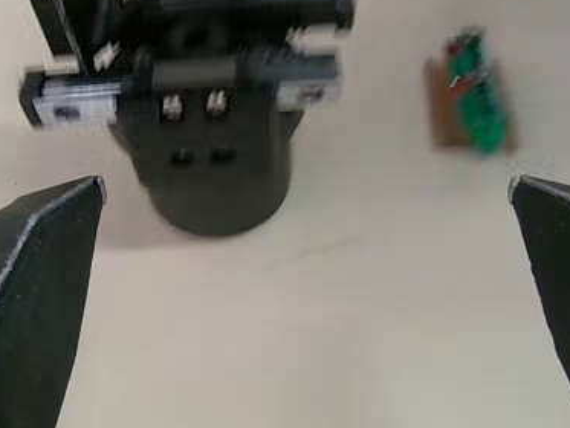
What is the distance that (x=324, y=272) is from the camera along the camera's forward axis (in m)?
0.18

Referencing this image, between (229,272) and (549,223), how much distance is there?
104 millimetres

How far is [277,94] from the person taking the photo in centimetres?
14.3

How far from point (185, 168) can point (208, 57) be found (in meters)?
0.03

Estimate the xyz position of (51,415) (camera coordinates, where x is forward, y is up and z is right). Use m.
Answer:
(0.077, -0.025, -0.030)

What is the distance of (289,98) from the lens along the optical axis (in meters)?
0.15

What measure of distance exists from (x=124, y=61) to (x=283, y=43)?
0.04 metres

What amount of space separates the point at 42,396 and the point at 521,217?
0.250 ft

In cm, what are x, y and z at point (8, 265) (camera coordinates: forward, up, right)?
(6.7, -0.6, -3.1)

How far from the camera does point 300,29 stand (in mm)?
157

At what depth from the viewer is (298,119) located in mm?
173

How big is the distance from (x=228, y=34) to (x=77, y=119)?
44mm

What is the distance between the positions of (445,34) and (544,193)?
0.518ft

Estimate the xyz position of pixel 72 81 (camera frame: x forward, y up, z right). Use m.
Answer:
(0.143, 0.032, -0.052)

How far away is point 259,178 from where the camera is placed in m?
0.17

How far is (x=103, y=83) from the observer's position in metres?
0.14

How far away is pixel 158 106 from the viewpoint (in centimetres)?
14.1

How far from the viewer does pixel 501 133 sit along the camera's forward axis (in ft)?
0.65
